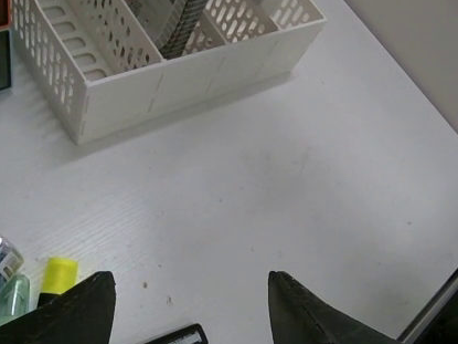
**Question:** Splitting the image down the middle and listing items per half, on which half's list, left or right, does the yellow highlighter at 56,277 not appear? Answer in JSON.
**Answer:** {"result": "right"}

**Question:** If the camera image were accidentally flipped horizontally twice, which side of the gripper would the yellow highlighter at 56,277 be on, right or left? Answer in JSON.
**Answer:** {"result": "left"}

